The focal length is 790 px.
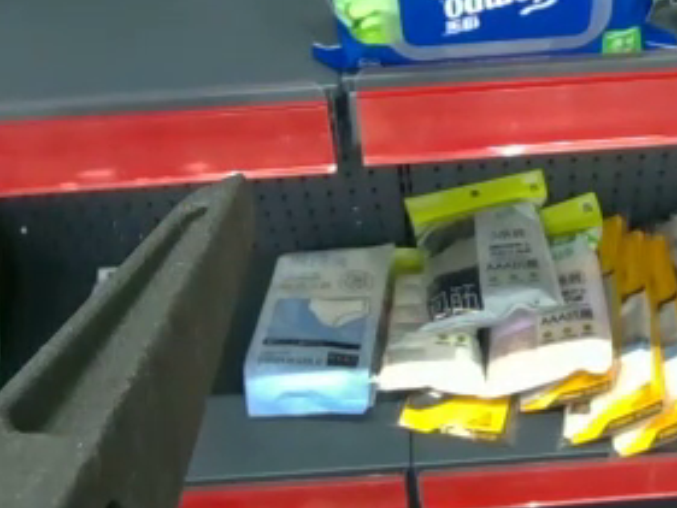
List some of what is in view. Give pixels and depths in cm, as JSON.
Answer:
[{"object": "small packets", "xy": [492, 304], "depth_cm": 73.2}]

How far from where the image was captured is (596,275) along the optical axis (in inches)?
30.45

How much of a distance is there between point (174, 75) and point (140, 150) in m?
0.044

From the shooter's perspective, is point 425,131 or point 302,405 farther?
point 302,405

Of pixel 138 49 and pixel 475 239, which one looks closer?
pixel 138 49

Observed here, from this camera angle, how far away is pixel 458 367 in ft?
2.461

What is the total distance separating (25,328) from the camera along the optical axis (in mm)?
914

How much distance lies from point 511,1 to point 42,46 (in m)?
0.276

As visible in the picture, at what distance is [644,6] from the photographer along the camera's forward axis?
0.368 metres

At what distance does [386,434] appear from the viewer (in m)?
0.760

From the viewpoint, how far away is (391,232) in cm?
89.1

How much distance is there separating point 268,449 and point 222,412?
0.061m

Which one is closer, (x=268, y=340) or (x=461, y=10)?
(x=461, y=10)

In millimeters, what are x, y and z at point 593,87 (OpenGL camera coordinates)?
(129, 85, -388)

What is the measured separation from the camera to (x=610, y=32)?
379 mm

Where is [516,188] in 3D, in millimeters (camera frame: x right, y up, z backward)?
(188, 69, -829)

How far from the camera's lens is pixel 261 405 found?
781mm

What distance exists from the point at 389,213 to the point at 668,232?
1.019ft
